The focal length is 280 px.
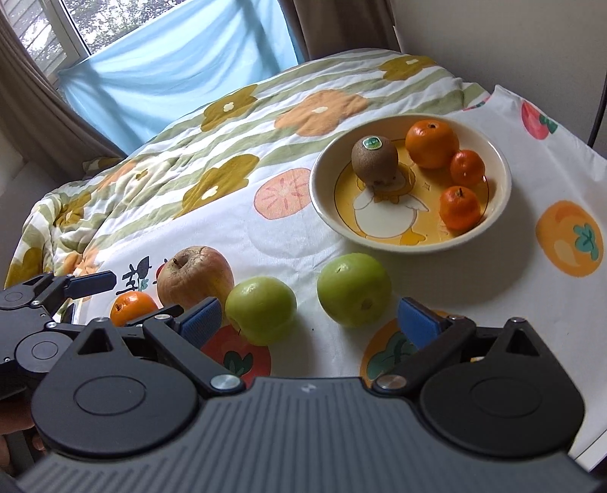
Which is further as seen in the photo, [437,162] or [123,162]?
[123,162]

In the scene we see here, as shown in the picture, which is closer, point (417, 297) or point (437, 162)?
point (417, 297)

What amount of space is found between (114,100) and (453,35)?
169.8 cm

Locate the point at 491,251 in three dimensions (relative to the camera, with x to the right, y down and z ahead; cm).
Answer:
(15.7, 1.6, 20.4)

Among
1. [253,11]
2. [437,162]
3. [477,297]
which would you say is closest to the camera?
[477,297]

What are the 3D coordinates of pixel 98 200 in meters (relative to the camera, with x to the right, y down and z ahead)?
(-0.871, -0.137, 0.938)

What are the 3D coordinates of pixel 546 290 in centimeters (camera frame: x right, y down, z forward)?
(19.4, 4.7, 16.4)

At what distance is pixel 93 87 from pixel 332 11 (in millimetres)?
1350

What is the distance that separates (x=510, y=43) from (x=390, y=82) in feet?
1.466

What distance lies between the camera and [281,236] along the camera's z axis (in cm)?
29.0

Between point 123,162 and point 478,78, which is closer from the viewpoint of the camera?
point 478,78

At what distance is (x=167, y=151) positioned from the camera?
3.312 feet

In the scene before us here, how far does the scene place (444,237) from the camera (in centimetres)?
22.2

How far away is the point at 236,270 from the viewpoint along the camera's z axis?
281 millimetres

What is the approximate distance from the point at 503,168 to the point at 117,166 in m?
1.429

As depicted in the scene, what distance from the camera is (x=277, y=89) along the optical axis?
100.0cm

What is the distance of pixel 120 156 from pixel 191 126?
0.699 metres

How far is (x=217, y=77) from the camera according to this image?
4.317 ft

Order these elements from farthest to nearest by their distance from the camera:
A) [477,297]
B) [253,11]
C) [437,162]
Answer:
1. [253,11]
2. [437,162]
3. [477,297]

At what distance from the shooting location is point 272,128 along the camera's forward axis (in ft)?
2.702

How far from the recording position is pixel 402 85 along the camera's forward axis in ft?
2.511

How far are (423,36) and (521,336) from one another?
133.7 centimetres

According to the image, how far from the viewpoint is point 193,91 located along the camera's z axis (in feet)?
4.340
